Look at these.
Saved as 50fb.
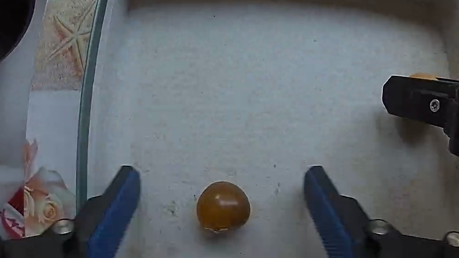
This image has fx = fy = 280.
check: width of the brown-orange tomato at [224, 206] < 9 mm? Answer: no
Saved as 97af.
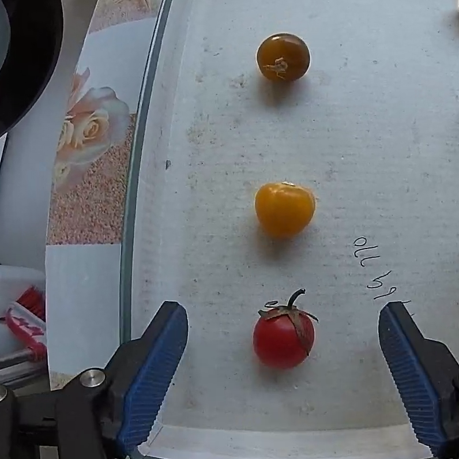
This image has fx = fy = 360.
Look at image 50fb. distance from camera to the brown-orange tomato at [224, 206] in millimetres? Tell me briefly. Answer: It's about 108 mm away.
